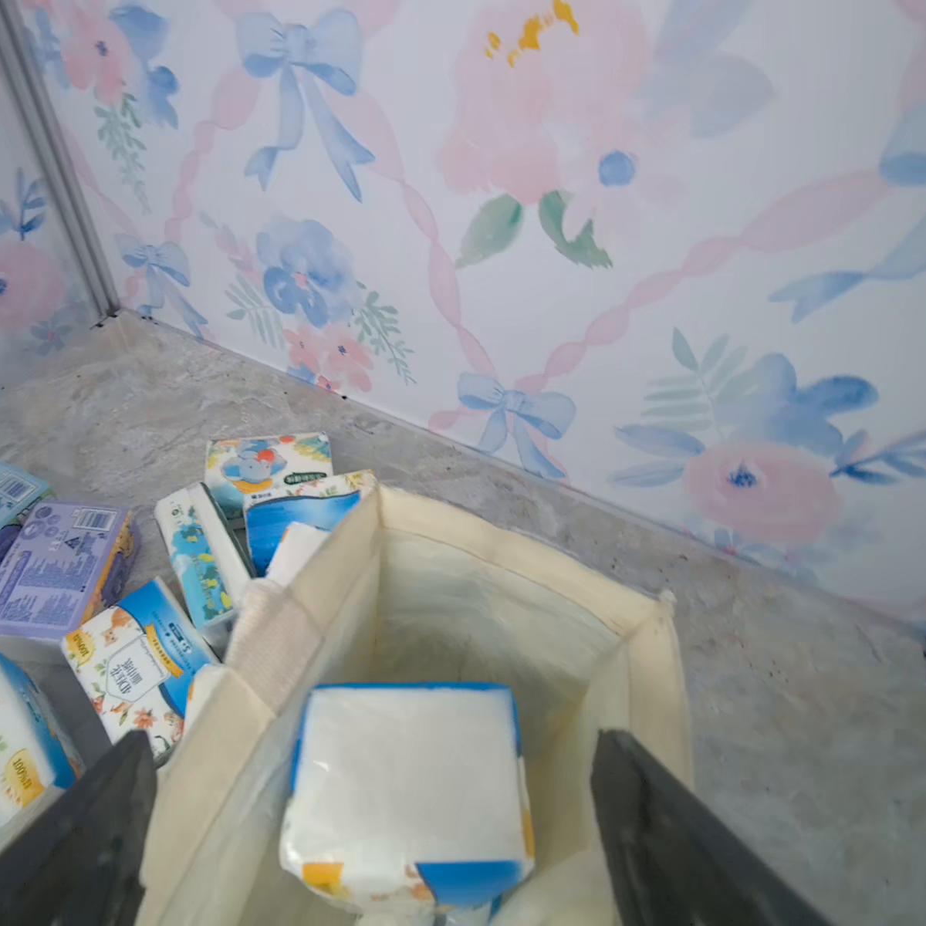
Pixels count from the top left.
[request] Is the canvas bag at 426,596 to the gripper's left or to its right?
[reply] right
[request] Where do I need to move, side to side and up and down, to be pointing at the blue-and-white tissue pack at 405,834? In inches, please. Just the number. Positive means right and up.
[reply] (0.2, -4.2)
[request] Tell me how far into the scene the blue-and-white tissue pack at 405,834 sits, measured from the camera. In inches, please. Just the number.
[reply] 7.3
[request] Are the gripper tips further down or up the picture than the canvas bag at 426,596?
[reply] down
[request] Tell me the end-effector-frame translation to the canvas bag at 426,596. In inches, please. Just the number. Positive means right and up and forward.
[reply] (0.8, -4.2, 6.7)
